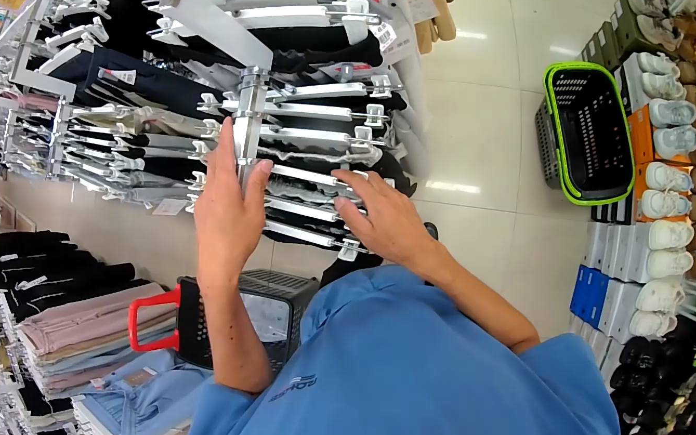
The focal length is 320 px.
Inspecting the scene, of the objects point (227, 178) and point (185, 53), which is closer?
point (227, 178)

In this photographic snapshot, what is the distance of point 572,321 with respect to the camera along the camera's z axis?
1293mm

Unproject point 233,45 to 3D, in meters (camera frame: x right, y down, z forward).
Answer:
(-0.116, -0.181, 0.285)

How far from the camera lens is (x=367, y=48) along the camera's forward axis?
324 millimetres

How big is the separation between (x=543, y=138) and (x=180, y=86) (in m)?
1.411

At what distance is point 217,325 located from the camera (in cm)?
32.8

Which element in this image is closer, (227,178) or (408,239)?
(227,178)

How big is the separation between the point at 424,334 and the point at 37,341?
1396mm

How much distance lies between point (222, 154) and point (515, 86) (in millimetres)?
1567

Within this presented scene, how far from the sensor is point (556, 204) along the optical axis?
138.4cm

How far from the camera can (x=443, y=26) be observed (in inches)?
23.31

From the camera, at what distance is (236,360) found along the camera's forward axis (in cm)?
35.5

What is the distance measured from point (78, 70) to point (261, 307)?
4.025 feet

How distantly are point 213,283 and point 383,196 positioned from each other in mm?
226

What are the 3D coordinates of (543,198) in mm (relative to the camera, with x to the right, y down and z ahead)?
(992, -63, 1386)

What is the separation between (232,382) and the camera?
14.44 inches

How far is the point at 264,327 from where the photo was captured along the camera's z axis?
1.424 m

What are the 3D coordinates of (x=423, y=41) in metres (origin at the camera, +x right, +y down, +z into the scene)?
(0.180, -0.376, 0.613)

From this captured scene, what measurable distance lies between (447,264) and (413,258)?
4.7 centimetres

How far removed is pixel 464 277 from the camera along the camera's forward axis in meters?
0.390
